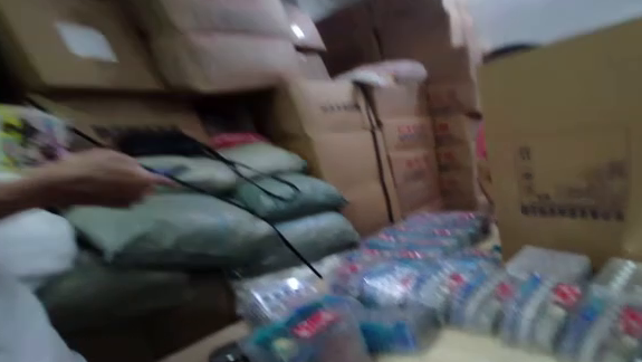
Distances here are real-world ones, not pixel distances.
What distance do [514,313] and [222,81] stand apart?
1.476 m

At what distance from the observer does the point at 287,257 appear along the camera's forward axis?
1.364 m

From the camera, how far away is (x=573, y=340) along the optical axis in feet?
1.417

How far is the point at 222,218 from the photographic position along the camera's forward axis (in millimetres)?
1132

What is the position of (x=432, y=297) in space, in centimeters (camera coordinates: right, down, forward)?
(22.8, 32.4, 68.7)

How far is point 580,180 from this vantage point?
63.5 centimetres

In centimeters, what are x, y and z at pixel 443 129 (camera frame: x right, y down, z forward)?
(77.2, -44.7, 224.2)

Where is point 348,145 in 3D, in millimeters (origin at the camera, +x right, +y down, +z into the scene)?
(140, -221, 1762)

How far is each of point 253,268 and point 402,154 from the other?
1.122 metres

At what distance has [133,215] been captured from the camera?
105.9cm

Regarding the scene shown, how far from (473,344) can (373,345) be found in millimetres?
194

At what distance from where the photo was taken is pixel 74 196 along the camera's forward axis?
1.829 feet

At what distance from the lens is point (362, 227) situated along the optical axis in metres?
1.769

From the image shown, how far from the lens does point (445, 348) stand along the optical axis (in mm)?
595

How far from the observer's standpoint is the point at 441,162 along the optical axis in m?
2.362
